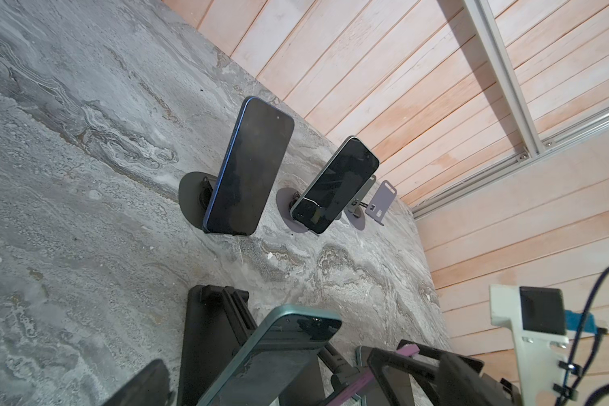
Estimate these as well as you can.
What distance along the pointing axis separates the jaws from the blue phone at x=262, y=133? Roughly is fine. about 23 centimetres
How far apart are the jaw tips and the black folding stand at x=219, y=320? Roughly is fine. about 22 centimetres
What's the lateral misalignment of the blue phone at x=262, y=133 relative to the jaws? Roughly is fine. left: 4 centimetres
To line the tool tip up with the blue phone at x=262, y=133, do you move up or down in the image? up
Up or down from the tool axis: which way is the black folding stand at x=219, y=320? down
